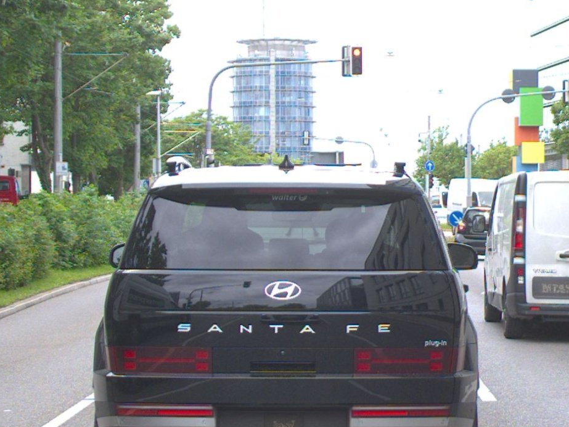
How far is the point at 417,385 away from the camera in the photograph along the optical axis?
364 inches

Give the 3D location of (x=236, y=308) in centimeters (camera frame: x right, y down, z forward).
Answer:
(-21, 41, 920)

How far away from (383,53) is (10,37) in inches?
479

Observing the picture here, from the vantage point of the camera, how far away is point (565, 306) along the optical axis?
23.1 metres

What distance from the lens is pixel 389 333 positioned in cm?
928

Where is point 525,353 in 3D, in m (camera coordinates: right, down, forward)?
(2.52, 1.46, 22.05)

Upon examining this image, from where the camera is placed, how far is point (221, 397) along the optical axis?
9.27 meters

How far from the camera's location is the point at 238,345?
926 cm

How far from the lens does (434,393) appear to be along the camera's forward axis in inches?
364

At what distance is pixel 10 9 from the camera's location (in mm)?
58899

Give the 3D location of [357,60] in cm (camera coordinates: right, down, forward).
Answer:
(233, -485, 6730)

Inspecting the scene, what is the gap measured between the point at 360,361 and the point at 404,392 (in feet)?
0.77

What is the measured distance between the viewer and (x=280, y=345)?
9.08 m

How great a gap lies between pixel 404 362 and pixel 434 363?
0.47 ft

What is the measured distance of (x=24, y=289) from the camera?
34.3m
